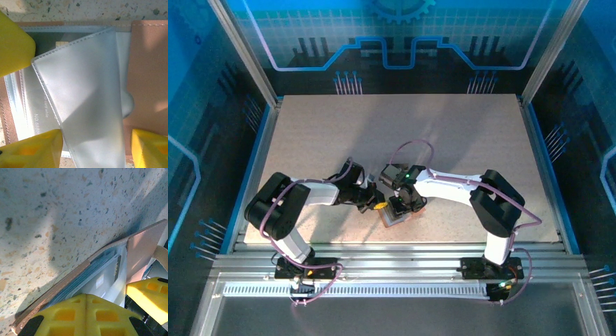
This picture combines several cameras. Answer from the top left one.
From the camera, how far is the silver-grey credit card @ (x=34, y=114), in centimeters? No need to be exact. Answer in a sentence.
In camera coordinates, the silver-grey credit card @ (x=34, y=114) has a depth of 12 cm.
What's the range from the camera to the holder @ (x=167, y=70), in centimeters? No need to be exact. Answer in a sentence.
Seen from the camera, the holder @ (x=167, y=70) lies at a depth of 8 cm.
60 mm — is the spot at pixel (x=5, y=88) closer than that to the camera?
No
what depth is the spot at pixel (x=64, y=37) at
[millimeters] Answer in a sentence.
The depth of the spot at pixel (x=64, y=37) is 91 mm.
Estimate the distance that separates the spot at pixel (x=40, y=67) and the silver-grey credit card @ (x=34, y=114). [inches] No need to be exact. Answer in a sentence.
The distance separating the spot at pixel (x=40, y=67) and the silver-grey credit card @ (x=34, y=114) is roughly 2 in.
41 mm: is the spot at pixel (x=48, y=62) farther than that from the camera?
Yes
